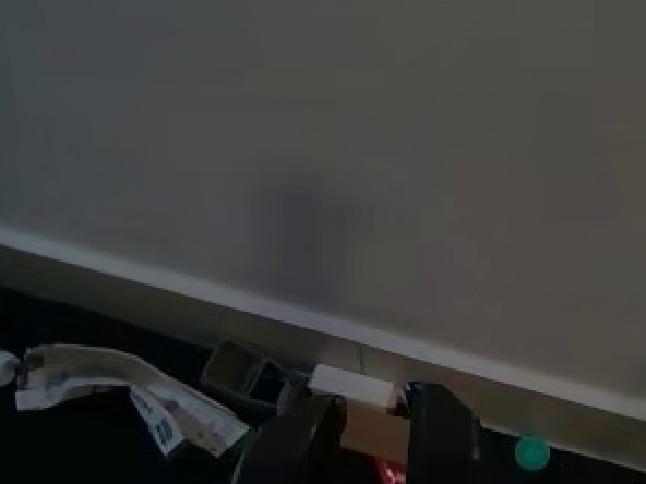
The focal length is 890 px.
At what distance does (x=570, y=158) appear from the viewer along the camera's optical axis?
0.475m

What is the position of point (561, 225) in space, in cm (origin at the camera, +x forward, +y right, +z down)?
(51.7, 14.4, -1.0)

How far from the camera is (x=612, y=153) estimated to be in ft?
1.516

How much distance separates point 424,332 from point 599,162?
236mm

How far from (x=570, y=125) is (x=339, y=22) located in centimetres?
13.1

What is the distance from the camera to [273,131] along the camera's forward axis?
0.546m

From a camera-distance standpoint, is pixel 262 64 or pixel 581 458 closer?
pixel 262 64

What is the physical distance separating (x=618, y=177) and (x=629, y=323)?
5.36 inches

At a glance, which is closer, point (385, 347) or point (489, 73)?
point (489, 73)

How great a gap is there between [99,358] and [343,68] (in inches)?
14.40

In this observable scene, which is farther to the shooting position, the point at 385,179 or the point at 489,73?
the point at 385,179

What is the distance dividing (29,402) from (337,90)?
16.14 inches

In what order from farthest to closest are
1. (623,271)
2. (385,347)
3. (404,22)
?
(385,347)
(623,271)
(404,22)

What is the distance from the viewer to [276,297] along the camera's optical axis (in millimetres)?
699

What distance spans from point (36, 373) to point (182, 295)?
5.39 inches

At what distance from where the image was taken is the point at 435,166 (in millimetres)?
518

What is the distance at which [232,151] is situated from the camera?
0.576 meters

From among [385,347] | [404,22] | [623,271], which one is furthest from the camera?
[385,347]

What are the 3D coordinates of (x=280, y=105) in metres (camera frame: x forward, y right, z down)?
(0.526, -0.022, -0.078)

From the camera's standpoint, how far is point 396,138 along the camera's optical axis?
51.2cm

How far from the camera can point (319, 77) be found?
0.498 meters

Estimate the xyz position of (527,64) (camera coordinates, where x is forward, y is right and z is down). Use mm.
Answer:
(440, 103, -89)

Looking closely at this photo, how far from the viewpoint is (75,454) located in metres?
0.731
